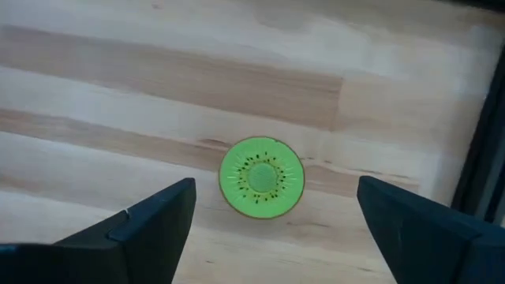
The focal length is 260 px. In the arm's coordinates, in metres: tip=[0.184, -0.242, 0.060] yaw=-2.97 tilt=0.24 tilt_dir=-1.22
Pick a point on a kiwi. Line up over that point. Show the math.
Kiwi: pixel (262, 177)
Going straight down, the gripper lands at: (278, 165)
Gap right in the picture ≈ -0.009 m
Gap up in the picture ≈ -0.007 m
Picture right, in the arm's axes = (cos(yaw), sin(yaw)) = (cos(-2.97), sin(-2.97)) = (-0.985, -0.171)
Picture up, in the arm's axes = (-sin(yaw), cos(yaw)) = (0.171, -0.985)
Move = gap right · picture right + gap up · picture up = -0.009 · (-0.985, -0.171) + (-0.007) · (0.171, -0.985) = (0.008, 0.008) m
Target = tip + move = (0.184, -0.242) + (0.008, 0.008) = (0.192, -0.234) m
Length of the move = √(0.008² + 0.008²) = 0.011 m
Lined up before moving (within 0.02 m)? 0.011 < 0.02, so yes
